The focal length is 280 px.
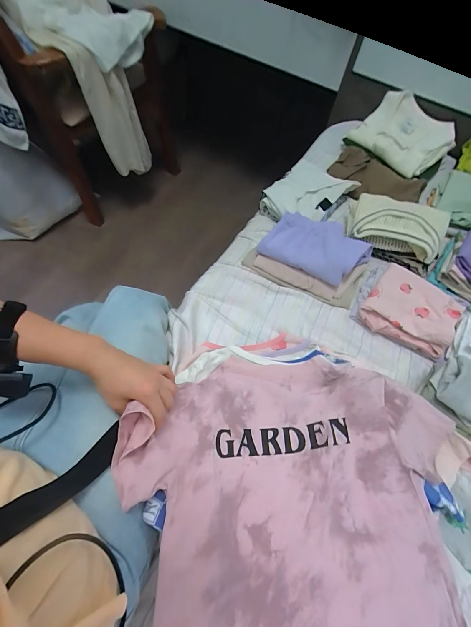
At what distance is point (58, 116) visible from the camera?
0.941 m

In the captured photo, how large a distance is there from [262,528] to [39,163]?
1371 mm

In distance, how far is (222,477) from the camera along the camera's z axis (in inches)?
16.22

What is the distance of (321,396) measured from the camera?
49.0 centimetres

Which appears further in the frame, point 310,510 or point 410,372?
point 410,372

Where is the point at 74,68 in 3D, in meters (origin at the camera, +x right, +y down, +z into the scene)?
(-0.480, -0.730, 0.840)

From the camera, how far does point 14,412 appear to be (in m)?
0.403

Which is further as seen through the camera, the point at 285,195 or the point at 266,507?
the point at 285,195

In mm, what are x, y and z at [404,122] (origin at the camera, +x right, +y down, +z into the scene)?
(480, -541, 799)

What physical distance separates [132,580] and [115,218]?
1.330m

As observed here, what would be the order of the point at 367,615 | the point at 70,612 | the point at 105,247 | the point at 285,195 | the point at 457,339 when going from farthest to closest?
1. the point at 105,247
2. the point at 285,195
3. the point at 457,339
4. the point at 367,615
5. the point at 70,612

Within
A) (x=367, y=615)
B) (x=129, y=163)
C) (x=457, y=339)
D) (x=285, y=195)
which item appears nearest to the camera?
(x=367, y=615)

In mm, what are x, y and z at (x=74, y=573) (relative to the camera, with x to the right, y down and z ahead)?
(-148, 239, 259)

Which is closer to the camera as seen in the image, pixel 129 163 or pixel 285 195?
pixel 285 195

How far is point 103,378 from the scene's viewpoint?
34.6 centimetres

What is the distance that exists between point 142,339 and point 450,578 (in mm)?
580

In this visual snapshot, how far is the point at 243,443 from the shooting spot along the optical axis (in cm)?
44.3

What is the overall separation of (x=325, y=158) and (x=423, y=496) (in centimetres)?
87.8

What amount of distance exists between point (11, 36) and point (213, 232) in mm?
1088

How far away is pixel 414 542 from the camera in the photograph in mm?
395

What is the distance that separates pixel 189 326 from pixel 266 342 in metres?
0.160

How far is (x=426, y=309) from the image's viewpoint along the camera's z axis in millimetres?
568

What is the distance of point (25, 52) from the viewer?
78.1cm
